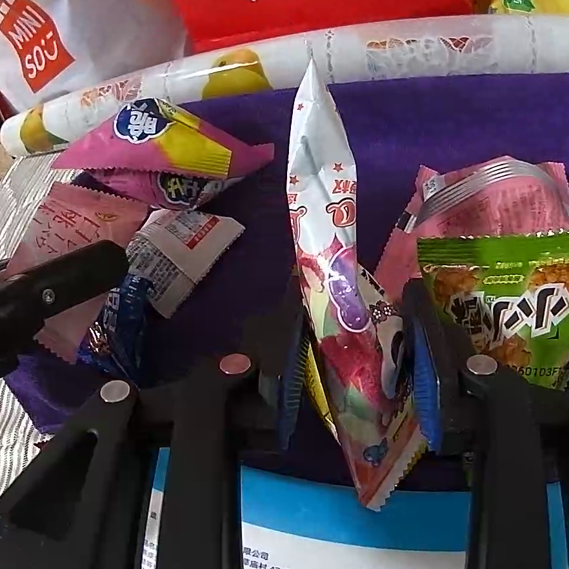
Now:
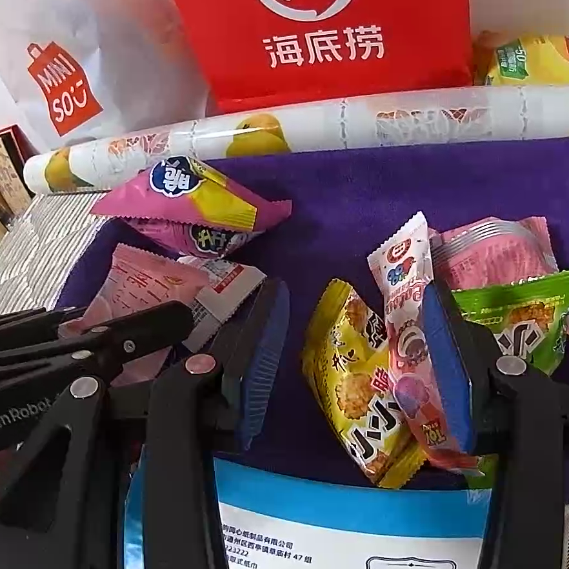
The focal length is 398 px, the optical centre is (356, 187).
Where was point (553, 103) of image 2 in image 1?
[564, 35]
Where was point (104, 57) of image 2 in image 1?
[74, 5]
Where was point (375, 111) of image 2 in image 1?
[365, 41]
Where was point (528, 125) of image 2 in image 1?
[537, 57]
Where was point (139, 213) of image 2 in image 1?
[102, 164]
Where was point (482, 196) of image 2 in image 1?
[490, 134]
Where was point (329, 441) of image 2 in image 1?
[316, 427]
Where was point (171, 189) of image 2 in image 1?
[136, 134]
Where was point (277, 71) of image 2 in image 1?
[258, 4]
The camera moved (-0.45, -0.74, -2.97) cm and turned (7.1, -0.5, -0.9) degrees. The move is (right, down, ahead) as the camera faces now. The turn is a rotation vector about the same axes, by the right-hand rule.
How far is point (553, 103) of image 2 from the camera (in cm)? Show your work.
In image 1: (564, 35)
Lens distortion: too large to triangulate
Depth by eye ≈ 24.2 cm
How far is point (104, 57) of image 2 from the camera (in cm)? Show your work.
In image 1: (74, 5)
Lens distortion: too large to triangulate
Depth by eye ≈ 28.1 cm
